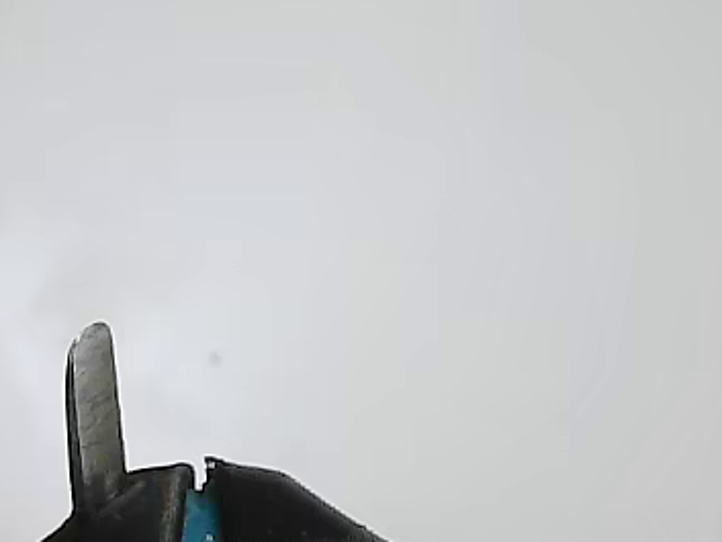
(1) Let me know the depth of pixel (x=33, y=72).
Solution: Approximately 32.5 cm
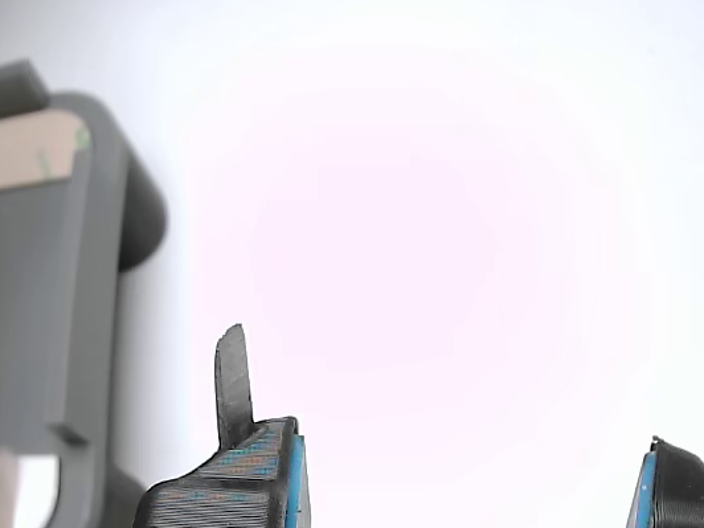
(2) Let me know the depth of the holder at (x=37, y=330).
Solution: Approximately 26.8 cm
